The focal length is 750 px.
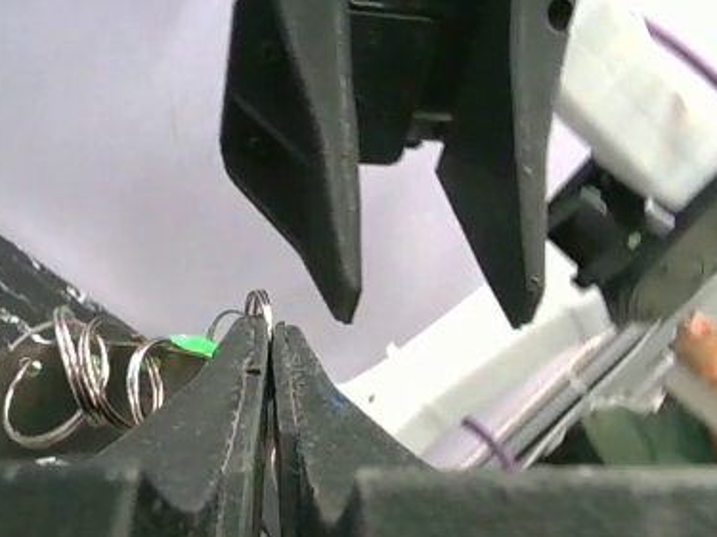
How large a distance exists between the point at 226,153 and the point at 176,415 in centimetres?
14.2

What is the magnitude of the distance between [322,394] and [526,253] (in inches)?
3.98

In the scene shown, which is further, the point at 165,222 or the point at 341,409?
the point at 165,222

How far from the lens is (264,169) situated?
0.219 metres

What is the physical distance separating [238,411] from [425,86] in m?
0.163

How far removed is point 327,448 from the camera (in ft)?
0.275

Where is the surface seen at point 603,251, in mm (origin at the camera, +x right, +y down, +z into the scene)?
(150, -11, 481)

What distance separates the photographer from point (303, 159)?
7.68 inches

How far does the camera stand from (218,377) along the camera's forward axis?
10.8 cm

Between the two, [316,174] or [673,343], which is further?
[673,343]

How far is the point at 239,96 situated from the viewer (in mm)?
213

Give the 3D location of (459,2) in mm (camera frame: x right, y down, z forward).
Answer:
(29, -77, 220)

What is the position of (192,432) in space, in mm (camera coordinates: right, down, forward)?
(-20, 19, 87)

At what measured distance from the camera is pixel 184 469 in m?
0.075

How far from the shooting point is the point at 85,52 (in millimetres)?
677

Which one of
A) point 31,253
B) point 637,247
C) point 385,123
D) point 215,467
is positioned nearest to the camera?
point 215,467

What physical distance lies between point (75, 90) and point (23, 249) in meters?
0.166

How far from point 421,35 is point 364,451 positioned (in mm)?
165

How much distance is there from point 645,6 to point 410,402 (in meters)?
0.460

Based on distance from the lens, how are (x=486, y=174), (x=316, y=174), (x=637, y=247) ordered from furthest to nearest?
(x=637, y=247)
(x=486, y=174)
(x=316, y=174)

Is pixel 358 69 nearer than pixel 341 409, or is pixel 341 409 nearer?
pixel 341 409

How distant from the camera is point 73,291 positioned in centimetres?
72.2

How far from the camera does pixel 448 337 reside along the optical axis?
501 millimetres
